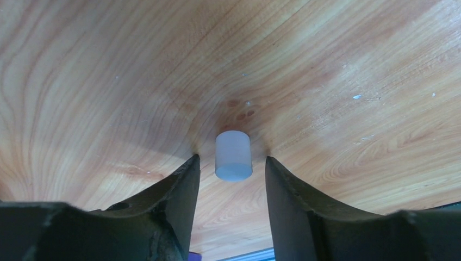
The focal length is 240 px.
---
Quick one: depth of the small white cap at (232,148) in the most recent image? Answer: The camera is 12.1 cm from the small white cap at (232,148) in the most recent image.
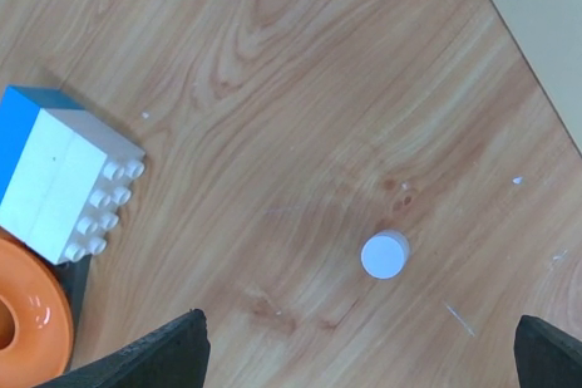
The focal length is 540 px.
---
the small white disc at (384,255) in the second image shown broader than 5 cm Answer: no
